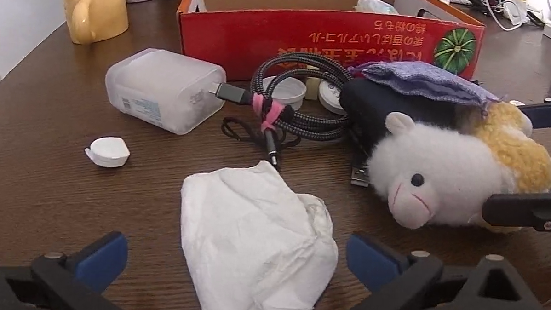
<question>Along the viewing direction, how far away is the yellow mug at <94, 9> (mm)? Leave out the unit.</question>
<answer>427</answer>
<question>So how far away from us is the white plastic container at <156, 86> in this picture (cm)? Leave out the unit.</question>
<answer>25</answer>
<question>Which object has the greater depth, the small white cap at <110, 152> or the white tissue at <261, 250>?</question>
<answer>small white cap</answer>
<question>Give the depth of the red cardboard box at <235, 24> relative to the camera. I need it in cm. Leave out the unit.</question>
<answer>29</answer>
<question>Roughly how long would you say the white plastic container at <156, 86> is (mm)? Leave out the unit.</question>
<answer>99</answer>
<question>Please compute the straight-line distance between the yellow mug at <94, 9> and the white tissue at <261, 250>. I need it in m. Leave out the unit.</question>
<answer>0.42</answer>
